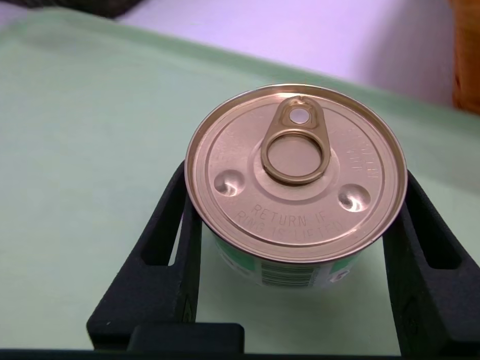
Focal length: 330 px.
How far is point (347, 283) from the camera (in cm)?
14.2
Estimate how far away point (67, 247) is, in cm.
15.8
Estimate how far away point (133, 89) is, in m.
0.226
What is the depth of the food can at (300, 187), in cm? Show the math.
Physical size ≈ 6.4 cm
Endpoints: (212, 111), (367, 245)
Size in the image = √((367 − 212)² + (245 − 111)²) = 205 px
Distance from the camera = focal length × physical size / size in the image = 330 × 6.4 / 205 = 10.3 cm
